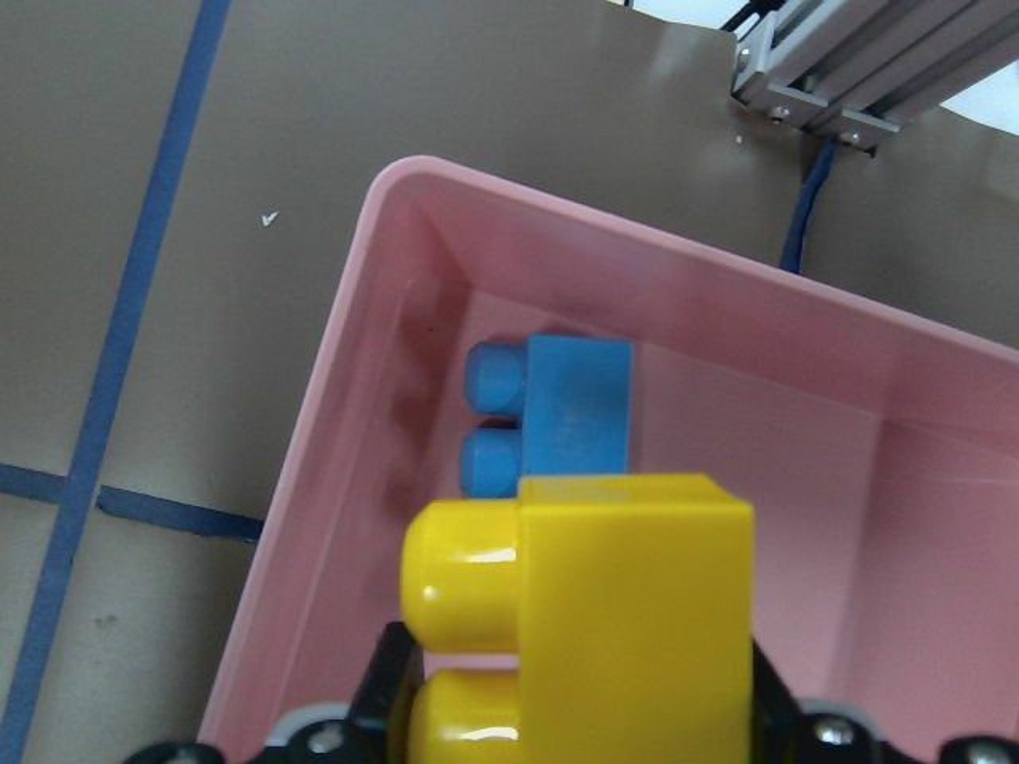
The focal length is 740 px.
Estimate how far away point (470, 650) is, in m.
0.127
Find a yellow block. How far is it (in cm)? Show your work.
Location: (613, 580)
Edges: (406, 619), (749, 619)
Size in pixels = 749 − 406 = 343 px
Real size ≈ 5.6 cm
Distance = focal length × real size ÷ size in pixels = 740 × 5.6 ÷ 343 = 12.1 cm
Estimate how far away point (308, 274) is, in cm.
28.3
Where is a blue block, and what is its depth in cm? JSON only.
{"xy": [564, 385], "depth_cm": 25.9}
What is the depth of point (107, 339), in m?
0.272
